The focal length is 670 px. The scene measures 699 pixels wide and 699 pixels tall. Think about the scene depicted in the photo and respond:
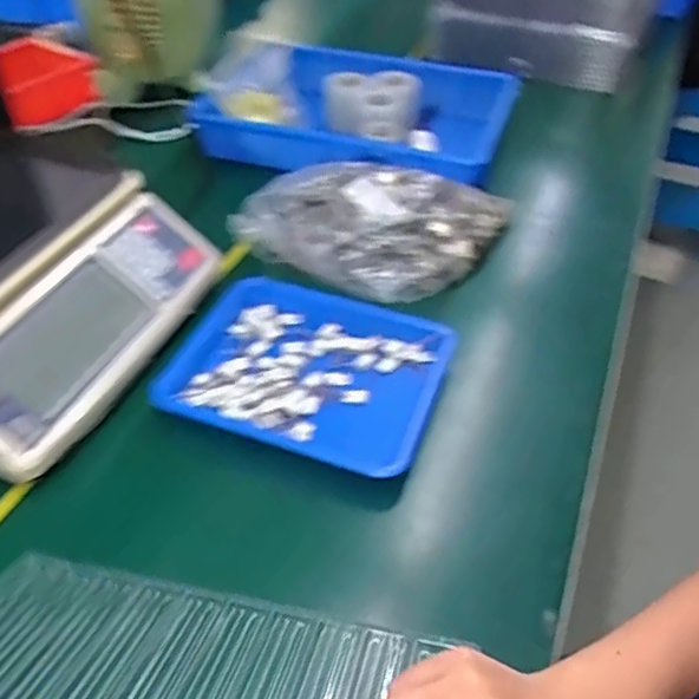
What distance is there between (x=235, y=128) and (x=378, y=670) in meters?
0.654

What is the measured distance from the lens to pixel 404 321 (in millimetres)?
599

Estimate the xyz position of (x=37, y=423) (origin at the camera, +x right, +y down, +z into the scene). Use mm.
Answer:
(-232, 55, 495)

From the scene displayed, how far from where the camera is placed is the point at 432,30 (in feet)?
3.738

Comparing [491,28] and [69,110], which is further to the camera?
[491,28]

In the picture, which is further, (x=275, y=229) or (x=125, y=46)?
(x=125, y=46)

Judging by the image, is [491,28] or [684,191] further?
[684,191]

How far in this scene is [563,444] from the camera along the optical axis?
538 millimetres

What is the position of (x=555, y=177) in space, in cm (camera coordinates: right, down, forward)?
(36.8, -30.7, 118.8)

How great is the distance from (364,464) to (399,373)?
4.39 inches

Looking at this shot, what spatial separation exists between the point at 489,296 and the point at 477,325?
0.038m

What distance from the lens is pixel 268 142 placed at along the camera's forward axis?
80.1 cm

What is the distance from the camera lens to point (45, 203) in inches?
29.63

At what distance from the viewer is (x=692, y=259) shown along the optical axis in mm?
1857

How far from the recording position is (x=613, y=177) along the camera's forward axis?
1.154m

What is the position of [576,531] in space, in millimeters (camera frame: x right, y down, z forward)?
(168, 135, 492)

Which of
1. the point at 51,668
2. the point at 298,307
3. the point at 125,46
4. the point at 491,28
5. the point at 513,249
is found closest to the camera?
the point at 51,668

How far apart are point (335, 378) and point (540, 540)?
0.684 feet

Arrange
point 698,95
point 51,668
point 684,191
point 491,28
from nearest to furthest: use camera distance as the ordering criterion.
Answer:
point 51,668 → point 491,28 → point 698,95 → point 684,191

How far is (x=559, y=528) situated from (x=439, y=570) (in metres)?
0.094

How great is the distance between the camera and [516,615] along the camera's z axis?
0.473 metres

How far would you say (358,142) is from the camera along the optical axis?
0.743 meters

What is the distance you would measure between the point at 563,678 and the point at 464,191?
49.4 cm
